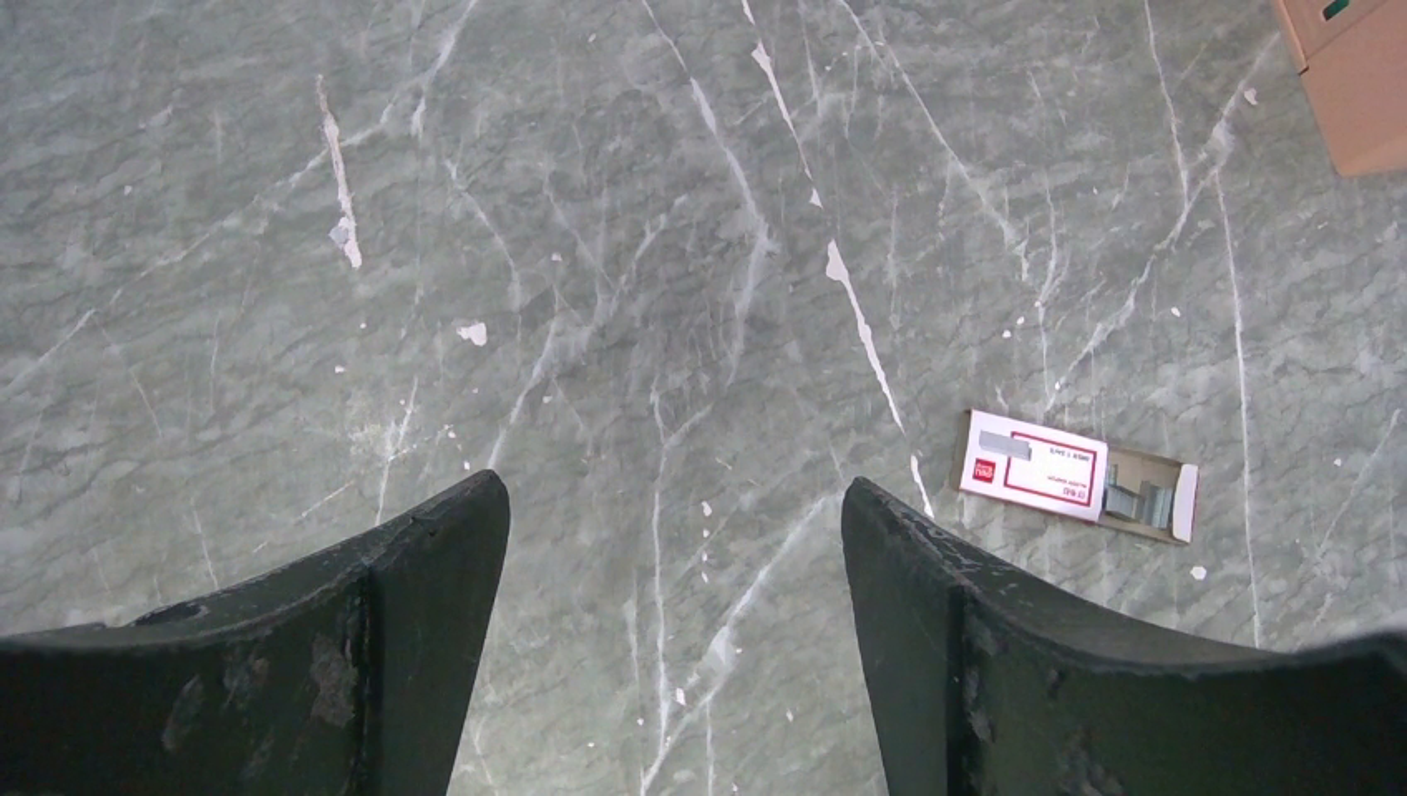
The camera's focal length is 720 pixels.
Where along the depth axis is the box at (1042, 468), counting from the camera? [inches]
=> The box at (1042, 468) sits about 13.0 in away.
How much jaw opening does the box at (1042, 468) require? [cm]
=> About 3.8 cm.
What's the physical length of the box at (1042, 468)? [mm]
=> I make the box at (1042, 468) about 116 mm.
